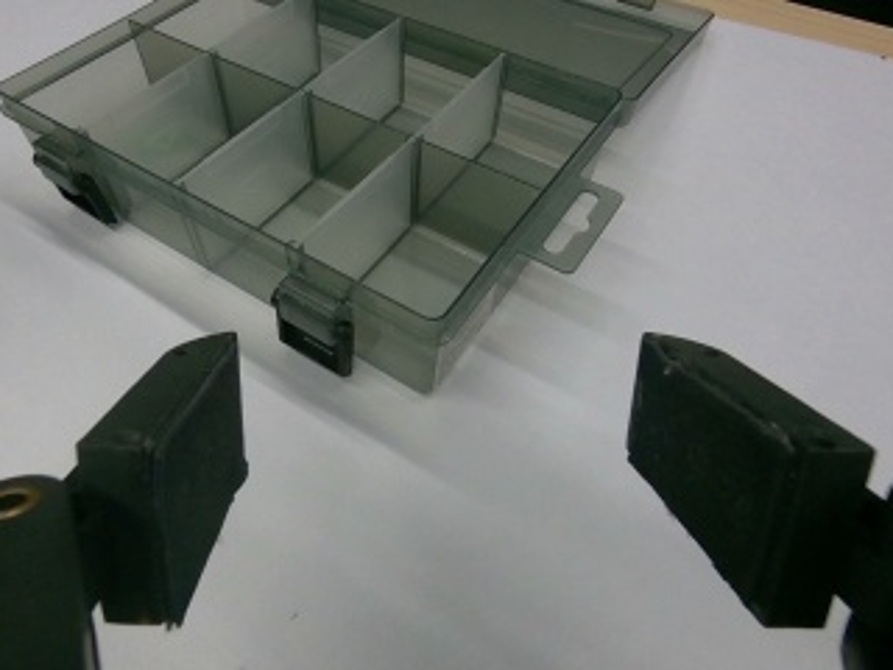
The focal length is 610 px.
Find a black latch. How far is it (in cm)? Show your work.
Position in the image: (313, 314)
Opposite edges: (270, 302), (353, 343)
Size in pixels = √((353 − 270)² + (343 − 302)²) = 93 px
True size ≈ 2.8 cm
Distance = focal length × true size / size in pixels = 610 × 2.8 / 93 = 18.4 cm
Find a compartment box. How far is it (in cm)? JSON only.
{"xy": [347, 146], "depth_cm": 22.7}
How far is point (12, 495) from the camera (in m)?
0.067
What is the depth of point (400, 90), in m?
0.274
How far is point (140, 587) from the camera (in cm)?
7.0
